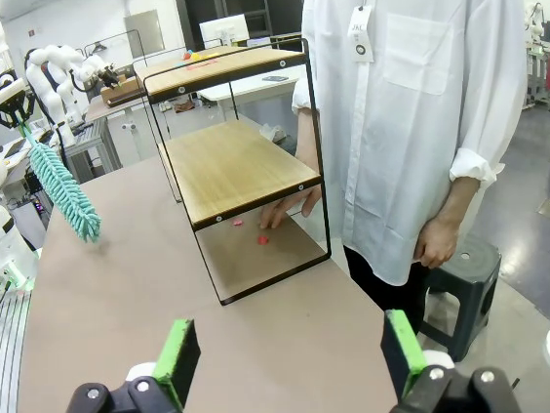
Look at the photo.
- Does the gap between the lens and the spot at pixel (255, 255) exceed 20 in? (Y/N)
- Y
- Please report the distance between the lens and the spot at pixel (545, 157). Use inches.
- Roughly 87.3 in from the viewpoint.
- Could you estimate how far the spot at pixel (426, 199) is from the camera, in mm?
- 547 mm from the camera.
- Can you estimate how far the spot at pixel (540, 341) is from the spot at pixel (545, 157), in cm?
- approx 186.0 cm
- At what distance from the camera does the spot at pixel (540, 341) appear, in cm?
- Its depth is about 105.4 cm.
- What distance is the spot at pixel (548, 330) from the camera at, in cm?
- I'd estimate 108.3 cm.
